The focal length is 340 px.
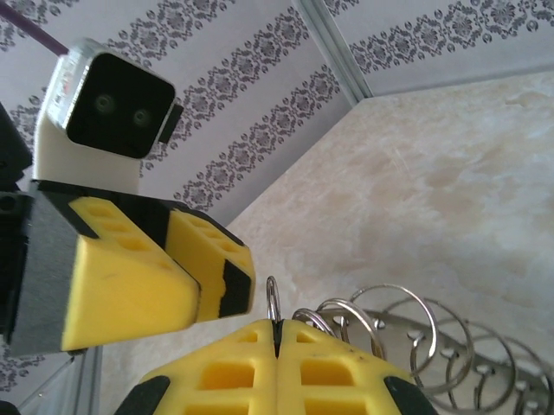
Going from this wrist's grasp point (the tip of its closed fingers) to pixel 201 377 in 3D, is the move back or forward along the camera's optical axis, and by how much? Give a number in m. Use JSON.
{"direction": "back", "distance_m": 0.026}

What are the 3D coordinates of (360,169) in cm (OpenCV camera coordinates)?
(12.6, -6.4, 51.7)

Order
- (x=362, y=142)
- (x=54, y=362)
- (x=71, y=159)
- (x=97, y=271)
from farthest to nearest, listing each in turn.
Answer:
(x=54, y=362) > (x=362, y=142) > (x=71, y=159) > (x=97, y=271)

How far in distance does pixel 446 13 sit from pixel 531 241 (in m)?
0.41

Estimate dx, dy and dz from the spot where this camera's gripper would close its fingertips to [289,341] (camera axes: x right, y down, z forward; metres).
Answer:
(0.002, -0.005, -0.015)

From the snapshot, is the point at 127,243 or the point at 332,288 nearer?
the point at 127,243

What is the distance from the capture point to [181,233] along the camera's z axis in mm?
155

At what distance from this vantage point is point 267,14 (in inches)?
26.34

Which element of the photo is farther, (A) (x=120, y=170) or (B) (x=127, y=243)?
(A) (x=120, y=170)

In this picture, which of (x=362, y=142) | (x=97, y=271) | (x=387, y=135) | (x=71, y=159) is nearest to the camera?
(x=97, y=271)

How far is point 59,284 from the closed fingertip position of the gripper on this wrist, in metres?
0.07

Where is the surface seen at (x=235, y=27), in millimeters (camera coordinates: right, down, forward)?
(-81, -353, 648)

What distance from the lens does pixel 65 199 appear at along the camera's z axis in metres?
0.13

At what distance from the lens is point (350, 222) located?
1.416 ft

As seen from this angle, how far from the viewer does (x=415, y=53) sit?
0.60 metres

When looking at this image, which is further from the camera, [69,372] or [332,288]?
[69,372]

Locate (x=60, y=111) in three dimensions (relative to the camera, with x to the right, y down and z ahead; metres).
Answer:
(-0.091, -0.041, 0.141)

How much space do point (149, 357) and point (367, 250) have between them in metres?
0.34

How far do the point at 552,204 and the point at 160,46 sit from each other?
0.61 m

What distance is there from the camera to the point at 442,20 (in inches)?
20.41

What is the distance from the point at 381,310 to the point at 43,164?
27.2cm

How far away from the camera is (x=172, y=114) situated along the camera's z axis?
0.18 meters

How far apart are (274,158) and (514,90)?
43.6 centimetres

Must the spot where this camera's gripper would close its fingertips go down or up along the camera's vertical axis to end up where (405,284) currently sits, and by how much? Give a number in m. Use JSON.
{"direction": "down", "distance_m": 0.032}

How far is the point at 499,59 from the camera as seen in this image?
49.1cm

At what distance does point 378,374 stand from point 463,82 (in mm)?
608

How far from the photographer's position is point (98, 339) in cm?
10.1
